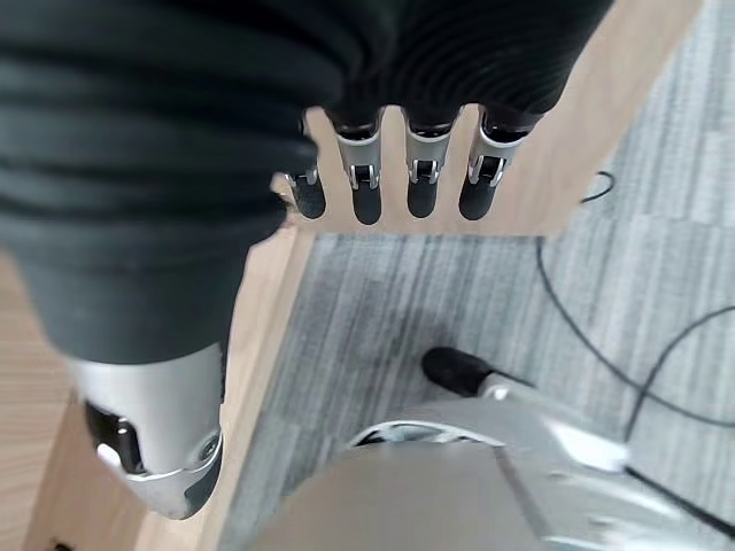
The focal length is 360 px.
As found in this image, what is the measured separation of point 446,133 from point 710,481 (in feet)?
2.17

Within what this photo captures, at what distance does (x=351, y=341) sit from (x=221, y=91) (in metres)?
0.62

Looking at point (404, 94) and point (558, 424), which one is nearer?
point (404, 94)

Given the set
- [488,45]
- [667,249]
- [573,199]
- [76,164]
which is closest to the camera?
[76,164]

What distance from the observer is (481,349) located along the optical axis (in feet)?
1.95

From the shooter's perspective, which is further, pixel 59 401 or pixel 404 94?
pixel 59 401

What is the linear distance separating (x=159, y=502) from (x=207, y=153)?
0.08 m

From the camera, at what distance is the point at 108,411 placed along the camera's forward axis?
0.215ft

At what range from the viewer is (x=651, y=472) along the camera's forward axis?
0.51 m

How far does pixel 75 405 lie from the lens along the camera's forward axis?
64.4cm

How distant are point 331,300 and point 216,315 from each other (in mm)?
616

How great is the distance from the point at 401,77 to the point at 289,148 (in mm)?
30

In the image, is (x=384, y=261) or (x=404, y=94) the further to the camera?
(x=384, y=261)

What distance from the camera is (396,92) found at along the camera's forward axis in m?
0.08

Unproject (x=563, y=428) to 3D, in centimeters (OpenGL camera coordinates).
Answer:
(16.3, -10.2, -27.6)

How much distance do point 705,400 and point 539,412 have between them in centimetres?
43.9

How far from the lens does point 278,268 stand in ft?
2.13

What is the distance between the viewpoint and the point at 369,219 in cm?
18.4

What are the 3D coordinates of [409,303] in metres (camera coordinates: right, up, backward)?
(0.107, -0.016, -0.641)

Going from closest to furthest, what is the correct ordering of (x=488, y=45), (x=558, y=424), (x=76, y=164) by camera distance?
(x=76, y=164), (x=488, y=45), (x=558, y=424)

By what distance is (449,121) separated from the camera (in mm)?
118

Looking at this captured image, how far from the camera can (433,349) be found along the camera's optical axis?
60.9 centimetres

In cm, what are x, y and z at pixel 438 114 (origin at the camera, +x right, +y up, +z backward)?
(2.5, 5.1, -10.3)
